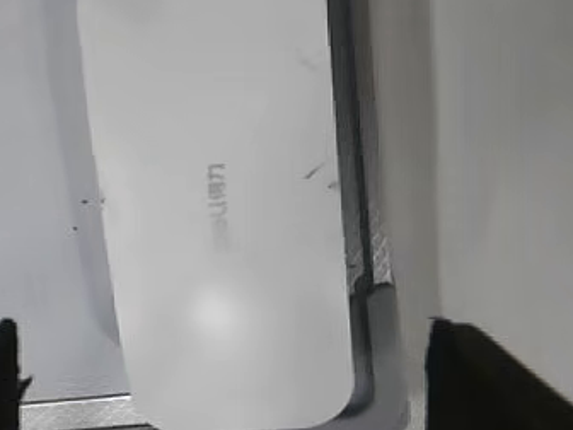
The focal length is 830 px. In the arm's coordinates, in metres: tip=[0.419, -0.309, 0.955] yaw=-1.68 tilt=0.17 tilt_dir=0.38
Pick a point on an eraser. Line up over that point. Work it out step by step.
Eraser: at (214, 176)
Going straight down, the gripper lands at: (240, 205)
Gap right in the image ≈ -0.007 m
Gap up in the image ≈ 0.007 m
Image right, in the arm's axes = (cos(yaw), sin(yaw)) = (cos(-1.68), sin(-1.68)) = (-0.109, -0.994)
Image up, in the arm's axes = (-sin(yaw), cos(yaw)) = (0.994, -0.109)
Move = gap right × image right + gap up × image up = -0.007 × (-0.109, -0.994) + 0.007 × (0.994, -0.109) = (0.008, 0.006) m
New position = tip + move = (0.419, -0.309) + (0.008, 0.006) = (0.427, -0.303) m
Length of the move = √(0.008² + 0.006²) = 0.010 m
Lined up before the move (within 0.02 m)? 0.010 < 0.02, so yes
